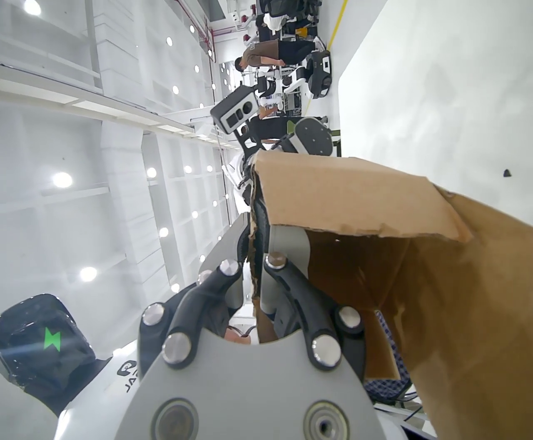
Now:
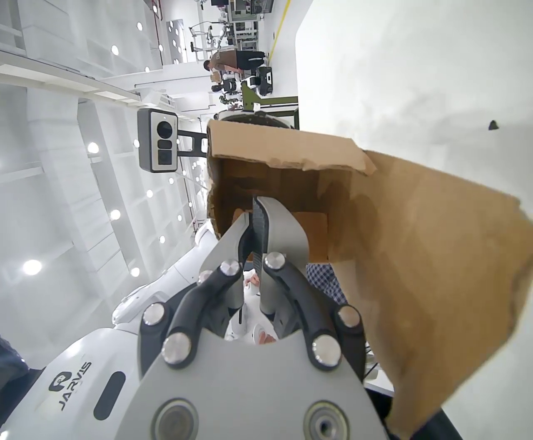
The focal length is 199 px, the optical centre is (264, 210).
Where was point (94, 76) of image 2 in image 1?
[157, 112]
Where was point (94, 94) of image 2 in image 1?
[156, 127]
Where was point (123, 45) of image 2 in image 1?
[182, 85]
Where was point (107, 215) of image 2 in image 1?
[157, 232]
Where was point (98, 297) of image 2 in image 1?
[140, 307]
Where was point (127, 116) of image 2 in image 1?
[182, 146]
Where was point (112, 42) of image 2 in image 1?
[173, 83]
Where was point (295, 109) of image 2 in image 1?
[338, 140]
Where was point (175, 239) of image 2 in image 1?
hidden
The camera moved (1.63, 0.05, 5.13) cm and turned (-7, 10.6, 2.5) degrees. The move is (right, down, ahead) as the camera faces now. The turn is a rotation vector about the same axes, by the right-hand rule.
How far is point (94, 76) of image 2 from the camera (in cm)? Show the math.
Match in image 1: (157, 112)
Lens distortion: too large to triangulate
Depth by eye ≈ 352.2 cm
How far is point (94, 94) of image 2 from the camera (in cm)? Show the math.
Match in image 1: (156, 127)
Lens distortion: too large to triangulate
Depth by eye ≈ 364.5 cm
